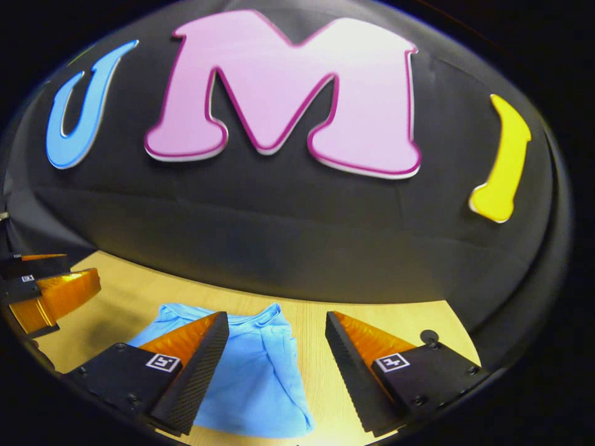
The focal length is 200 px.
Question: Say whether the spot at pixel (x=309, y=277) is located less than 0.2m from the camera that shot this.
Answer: no

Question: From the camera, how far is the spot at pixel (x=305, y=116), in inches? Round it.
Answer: approximately 8in

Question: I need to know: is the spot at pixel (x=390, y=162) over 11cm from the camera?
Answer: yes

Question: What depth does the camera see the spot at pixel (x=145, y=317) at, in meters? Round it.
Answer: approximately 0.26m

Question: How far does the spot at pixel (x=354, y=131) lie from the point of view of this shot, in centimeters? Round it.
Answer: approximately 20cm

